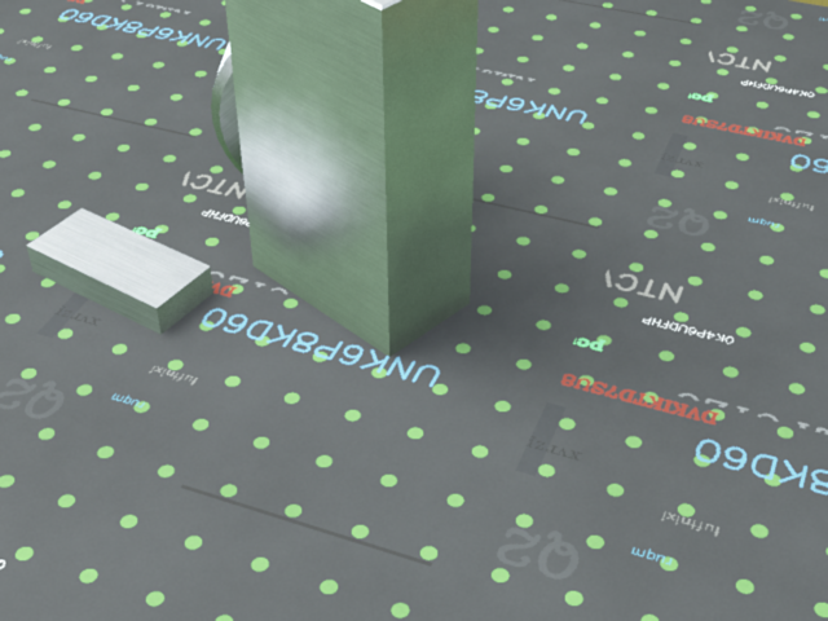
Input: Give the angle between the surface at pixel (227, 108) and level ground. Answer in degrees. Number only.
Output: 90
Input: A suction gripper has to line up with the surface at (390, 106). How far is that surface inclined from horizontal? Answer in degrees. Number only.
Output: 90
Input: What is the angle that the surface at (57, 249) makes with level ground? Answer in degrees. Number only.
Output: 0
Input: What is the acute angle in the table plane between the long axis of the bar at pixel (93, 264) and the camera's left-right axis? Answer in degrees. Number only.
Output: 34
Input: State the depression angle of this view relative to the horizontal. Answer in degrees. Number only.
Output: 40
